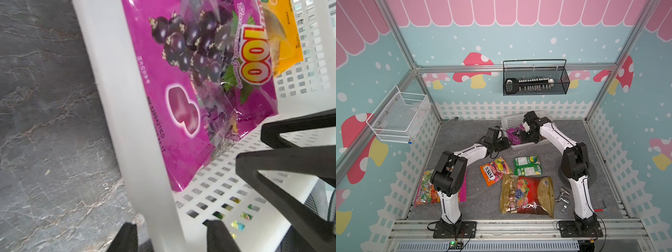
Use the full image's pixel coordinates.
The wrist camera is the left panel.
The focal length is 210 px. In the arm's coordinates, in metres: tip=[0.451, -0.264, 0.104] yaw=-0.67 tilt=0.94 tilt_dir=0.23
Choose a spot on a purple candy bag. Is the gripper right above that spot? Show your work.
Purple candy bag: pixel (189, 66)
Going straight down, the gripper lands at: (96, 206)
Error right in the picture ≈ 0.042 m
Error up in the picture ≈ 0.098 m
Picture right, in the arm's axes = (cos(yaw), sin(yaw)) = (cos(-0.67), sin(-0.67)) = (0.784, -0.621)
Picture up, in the arm's axes = (-sin(yaw), cos(yaw)) = (0.621, 0.784)
Move = error right * picture right + error up * picture up = 0.042 * (0.784, -0.621) + 0.098 * (0.621, 0.784) = (0.094, 0.051) m
Target = tip + move = (0.451, -0.264) + (0.094, 0.051) = (0.545, -0.213) m
Length of the move = sqrt(0.094^2 + 0.051^2) = 0.107 m
Lined up (within 0.02 m)? 0.107 >= 0.02, so no
